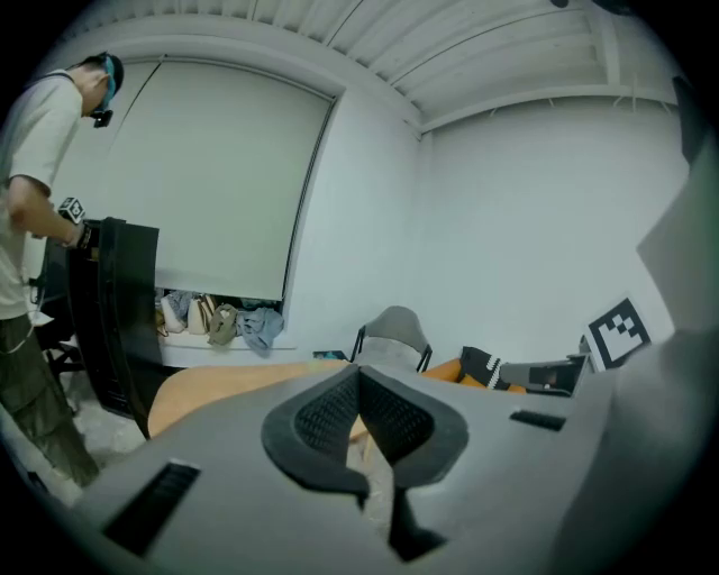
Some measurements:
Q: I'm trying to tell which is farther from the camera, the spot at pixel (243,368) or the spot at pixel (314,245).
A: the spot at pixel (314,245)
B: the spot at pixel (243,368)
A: A
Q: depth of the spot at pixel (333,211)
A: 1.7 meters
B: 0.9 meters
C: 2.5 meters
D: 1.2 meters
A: D
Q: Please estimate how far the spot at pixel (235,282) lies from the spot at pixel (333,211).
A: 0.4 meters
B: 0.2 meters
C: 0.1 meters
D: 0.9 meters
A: D
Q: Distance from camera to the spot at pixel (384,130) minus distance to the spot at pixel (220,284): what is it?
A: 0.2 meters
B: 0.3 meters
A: B
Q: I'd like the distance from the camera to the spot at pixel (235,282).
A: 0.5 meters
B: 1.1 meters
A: B
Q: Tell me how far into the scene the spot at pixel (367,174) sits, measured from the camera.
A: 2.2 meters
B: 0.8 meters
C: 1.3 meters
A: C
